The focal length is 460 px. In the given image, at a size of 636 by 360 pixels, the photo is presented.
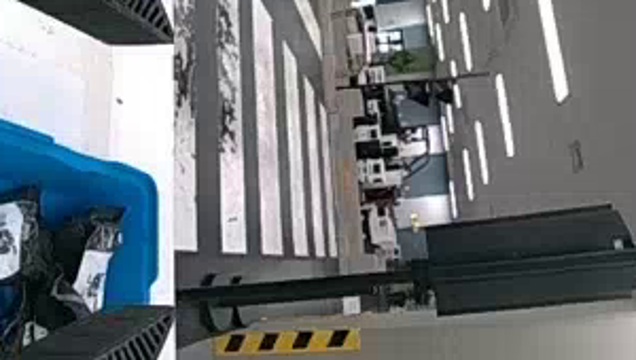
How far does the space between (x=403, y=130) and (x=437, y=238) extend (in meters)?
6.785

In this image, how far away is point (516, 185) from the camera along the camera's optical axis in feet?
21.351

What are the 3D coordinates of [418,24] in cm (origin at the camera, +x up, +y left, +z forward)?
(276.4, -178.5, 800.9)

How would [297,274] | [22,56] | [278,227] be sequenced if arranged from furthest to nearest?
[297,274] > [278,227] > [22,56]

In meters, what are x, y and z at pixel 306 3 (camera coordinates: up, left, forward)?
(2.474, 0.159, 6.385)

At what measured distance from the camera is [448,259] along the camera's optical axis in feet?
5.488

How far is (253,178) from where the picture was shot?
345.2cm

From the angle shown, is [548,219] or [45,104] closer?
[45,104]

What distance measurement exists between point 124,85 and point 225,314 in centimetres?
221.2

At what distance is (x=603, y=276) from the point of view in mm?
1585

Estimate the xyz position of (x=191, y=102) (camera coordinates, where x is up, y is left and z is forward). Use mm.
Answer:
(431, 697, 2584)

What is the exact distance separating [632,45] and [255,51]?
279.8cm

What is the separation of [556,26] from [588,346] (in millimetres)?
3345

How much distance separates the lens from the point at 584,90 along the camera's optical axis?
3.888 m

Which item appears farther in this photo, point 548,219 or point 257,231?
point 257,231

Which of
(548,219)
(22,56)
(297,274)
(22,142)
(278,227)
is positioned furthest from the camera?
(297,274)

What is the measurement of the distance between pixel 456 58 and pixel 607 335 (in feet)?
20.256

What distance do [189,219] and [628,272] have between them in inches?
76.96

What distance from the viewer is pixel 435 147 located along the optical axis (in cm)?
865.0

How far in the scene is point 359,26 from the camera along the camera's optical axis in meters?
7.956

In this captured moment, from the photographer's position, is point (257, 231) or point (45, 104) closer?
point (45, 104)

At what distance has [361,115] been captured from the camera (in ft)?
25.110

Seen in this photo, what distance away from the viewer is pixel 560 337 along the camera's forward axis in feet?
7.110
